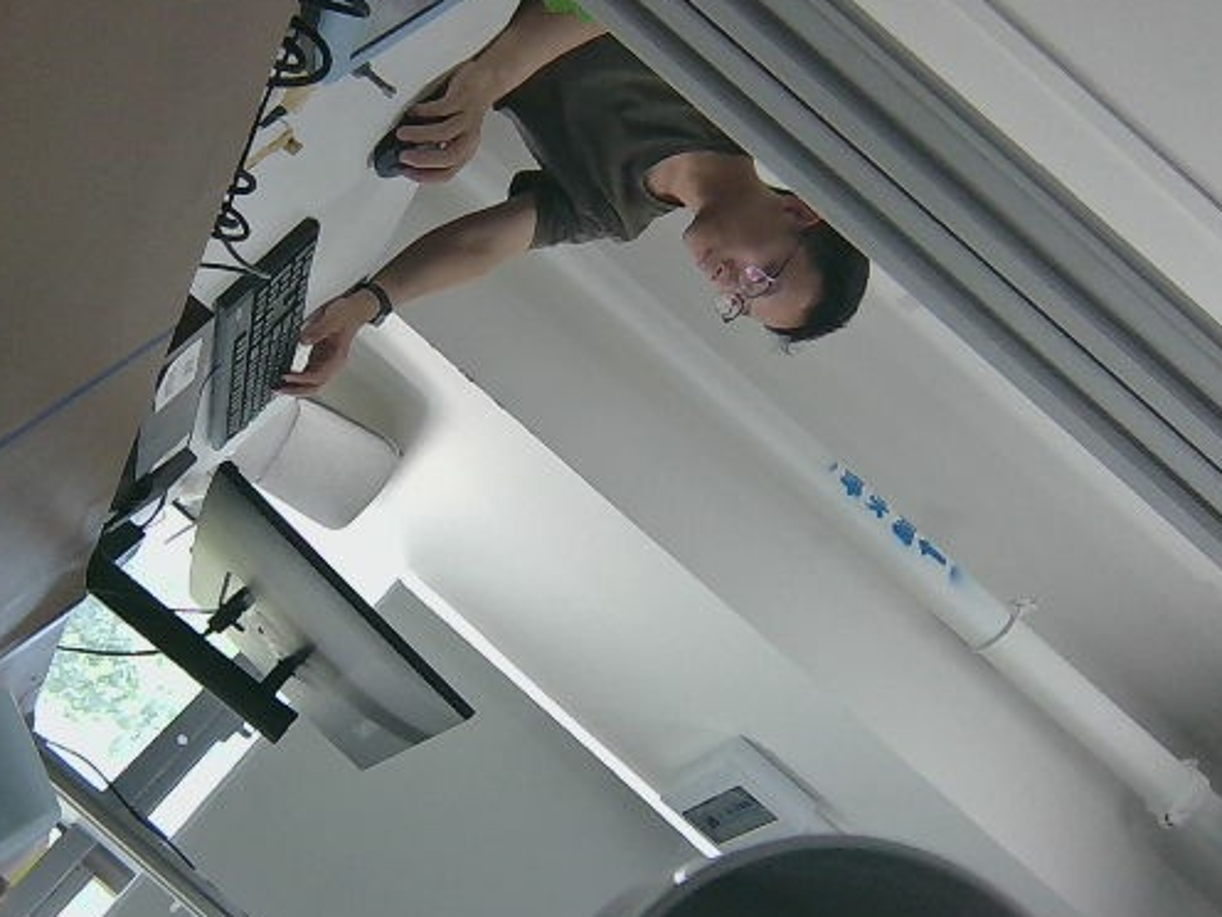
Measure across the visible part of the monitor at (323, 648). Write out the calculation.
Physical span: about 30.6 cm
Endpoints: (199, 521), (415, 741)
Apparent span = sqrt((415 - 199)^2 + (741 - 521)^2) = 308 px
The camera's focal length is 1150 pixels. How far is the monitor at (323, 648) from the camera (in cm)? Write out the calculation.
Depth = focal length * physical span / apparent span = 1150 * 30.6 / 308 = 114.3 cm
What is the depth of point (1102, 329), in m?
0.43
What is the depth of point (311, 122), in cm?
99.0
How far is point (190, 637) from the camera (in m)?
1.21
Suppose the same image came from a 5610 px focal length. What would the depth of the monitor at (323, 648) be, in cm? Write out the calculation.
Depth = focal length * physical span / apparent span = 5610 * 30.6 / 308 = 557.4 cm
